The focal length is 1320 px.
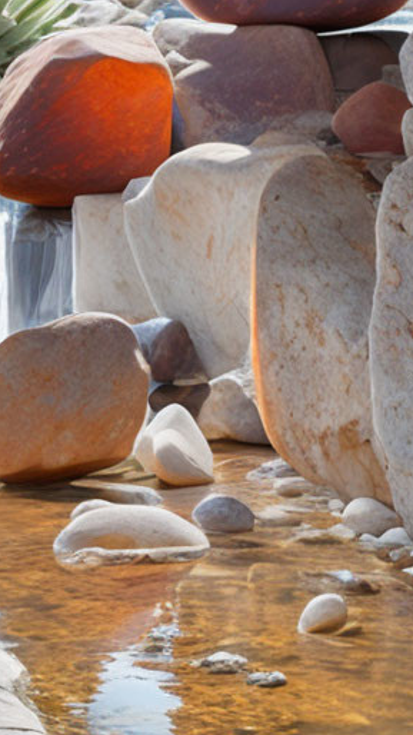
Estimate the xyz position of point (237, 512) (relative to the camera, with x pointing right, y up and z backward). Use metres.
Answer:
(0.10, -0.44, -4.03)

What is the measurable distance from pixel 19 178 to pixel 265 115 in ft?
4.59

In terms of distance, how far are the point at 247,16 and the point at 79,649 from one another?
5.19 m

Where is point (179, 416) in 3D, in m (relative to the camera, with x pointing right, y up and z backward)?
(-0.10, -0.18, -4.88)

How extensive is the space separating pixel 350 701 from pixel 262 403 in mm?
1908

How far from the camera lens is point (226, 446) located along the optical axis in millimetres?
5285

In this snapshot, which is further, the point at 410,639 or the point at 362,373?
the point at 362,373

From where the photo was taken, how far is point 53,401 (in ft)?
15.1

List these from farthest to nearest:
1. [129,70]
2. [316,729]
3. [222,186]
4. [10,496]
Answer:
1. [129,70]
2. [222,186]
3. [10,496]
4. [316,729]

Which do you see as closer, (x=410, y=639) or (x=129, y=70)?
(x=410, y=639)

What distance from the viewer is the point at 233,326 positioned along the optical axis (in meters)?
5.95

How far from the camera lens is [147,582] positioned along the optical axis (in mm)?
3508

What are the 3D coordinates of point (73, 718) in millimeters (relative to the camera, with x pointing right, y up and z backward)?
(-259, -684, -2601)

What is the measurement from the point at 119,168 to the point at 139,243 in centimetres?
93

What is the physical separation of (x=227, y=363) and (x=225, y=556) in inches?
89.8

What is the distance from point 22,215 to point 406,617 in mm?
4819

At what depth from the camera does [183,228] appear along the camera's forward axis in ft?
19.9

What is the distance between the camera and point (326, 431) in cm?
425

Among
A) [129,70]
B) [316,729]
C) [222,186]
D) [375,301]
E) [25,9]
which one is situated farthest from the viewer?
[25,9]

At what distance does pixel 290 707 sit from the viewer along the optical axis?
2664 millimetres

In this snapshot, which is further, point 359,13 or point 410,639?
point 359,13

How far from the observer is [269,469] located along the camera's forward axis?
4.76 m

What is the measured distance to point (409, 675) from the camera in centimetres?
282
